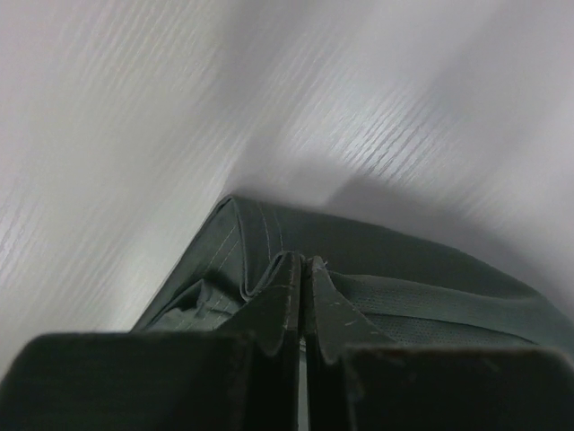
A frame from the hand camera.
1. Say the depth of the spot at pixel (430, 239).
I'd estimate 215 mm.
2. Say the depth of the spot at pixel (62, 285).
I'd estimate 225 mm.
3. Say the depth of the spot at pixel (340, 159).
I'd estimate 190 mm.
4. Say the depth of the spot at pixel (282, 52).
I'd estimate 165 mm.
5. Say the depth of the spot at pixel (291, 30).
I'd estimate 161 mm.
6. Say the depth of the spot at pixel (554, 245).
I'd estimate 219 mm.
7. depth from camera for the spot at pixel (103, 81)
It's about 170 mm away.
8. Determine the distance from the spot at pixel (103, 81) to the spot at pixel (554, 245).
The distance is about 252 mm.
